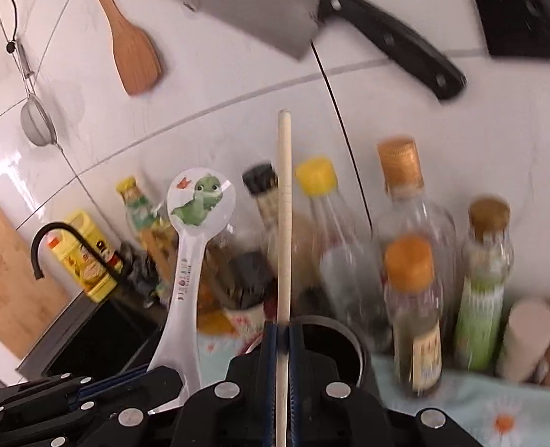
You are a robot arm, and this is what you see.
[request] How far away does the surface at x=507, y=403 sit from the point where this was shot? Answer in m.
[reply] about 0.212 m
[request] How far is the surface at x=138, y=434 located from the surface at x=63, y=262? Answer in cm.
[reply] about 82.3 cm
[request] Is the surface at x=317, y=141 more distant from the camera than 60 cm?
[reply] no
